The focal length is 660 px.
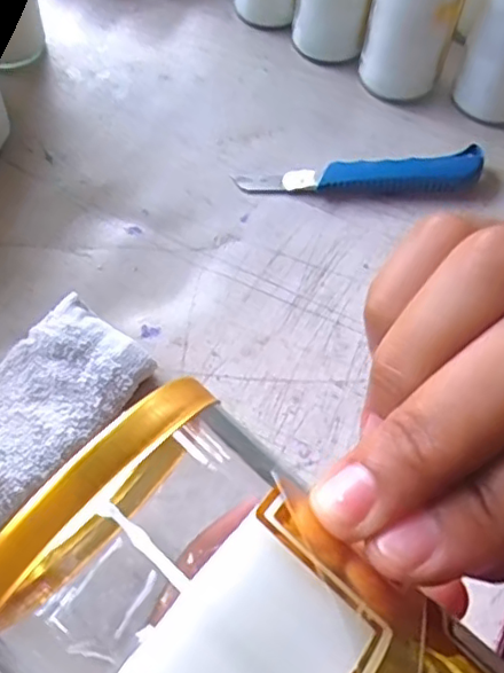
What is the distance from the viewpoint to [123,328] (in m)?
0.410

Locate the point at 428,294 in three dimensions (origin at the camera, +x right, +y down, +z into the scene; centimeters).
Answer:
(3.4, -0.8, 12.7)

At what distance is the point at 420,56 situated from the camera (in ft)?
1.700

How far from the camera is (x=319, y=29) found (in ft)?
1.812

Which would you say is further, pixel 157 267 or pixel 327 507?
pixel 157 267

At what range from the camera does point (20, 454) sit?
342 millimetres

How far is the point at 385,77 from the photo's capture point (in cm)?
54.3

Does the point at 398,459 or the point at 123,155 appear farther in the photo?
the point at 123,155

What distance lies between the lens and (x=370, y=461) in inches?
4.80

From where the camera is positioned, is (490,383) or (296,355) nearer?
(490,383)

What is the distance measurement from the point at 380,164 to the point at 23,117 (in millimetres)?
277

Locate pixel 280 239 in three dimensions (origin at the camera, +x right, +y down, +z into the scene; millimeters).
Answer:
(19, -68, 462)

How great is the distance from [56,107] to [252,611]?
0.496 meters

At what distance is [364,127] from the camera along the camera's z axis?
54.1 cm

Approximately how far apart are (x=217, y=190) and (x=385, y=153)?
0.145 m

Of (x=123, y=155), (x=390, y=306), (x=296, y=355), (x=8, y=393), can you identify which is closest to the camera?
(x=390, y=306)

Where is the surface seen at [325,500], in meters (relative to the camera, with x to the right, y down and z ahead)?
(0.014, 0.030, 0.123)

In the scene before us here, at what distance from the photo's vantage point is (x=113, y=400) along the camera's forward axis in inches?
14.45

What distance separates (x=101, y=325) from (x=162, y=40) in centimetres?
32.3

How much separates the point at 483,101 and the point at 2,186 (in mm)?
377

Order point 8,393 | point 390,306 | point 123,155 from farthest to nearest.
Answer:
1. point 123,155
2. point 8,393
3. point 390,306

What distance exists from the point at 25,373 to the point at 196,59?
34.1 centimetres

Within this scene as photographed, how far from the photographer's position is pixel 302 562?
115 mm
